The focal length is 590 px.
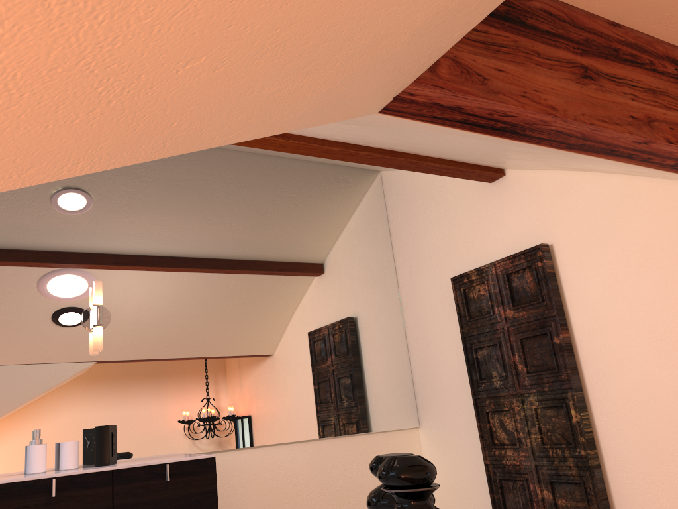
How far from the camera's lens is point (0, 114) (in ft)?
1.36

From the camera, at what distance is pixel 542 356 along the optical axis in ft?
8.62

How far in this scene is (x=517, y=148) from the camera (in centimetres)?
173

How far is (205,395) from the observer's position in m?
2.92

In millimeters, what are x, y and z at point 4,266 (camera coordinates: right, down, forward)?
(-1508, -51, 2649)

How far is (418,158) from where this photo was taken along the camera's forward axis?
2.69 m

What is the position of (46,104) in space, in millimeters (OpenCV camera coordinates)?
(-219, -129, 438)

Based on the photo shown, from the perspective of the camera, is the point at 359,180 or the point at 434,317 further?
the point at 359,180

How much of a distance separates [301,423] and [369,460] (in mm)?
473

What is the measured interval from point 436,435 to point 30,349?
7.08ft

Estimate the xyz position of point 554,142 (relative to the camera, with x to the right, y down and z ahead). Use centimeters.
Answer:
(54, -34, 146)

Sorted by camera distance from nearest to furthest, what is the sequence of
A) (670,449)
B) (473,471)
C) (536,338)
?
(670,449) → (536,338) → (473,471)

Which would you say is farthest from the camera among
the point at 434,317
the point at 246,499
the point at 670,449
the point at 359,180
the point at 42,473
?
the point at 359,180

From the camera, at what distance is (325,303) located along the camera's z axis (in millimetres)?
3412

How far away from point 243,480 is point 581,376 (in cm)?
168

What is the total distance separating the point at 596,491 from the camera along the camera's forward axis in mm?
2398

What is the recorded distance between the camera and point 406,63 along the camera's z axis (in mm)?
958

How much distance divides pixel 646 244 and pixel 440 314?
127cm

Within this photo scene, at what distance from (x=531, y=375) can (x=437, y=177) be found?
4.28 feet

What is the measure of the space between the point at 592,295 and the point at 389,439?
4.81ft

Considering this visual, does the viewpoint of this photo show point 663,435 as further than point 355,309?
No

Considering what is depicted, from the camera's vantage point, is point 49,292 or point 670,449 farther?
point 49,292

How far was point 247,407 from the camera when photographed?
9.88 ft
